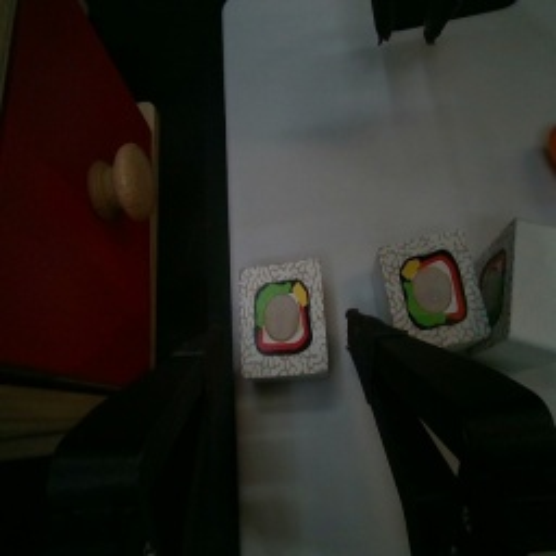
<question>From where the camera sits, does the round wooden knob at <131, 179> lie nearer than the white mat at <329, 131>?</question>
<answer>Yes.</answer>
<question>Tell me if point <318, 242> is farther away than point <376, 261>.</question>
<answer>Yes.</answer>
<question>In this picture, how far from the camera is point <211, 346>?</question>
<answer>5.1 inches.</answer>
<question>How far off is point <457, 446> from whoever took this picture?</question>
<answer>3.0 inches.</answer>
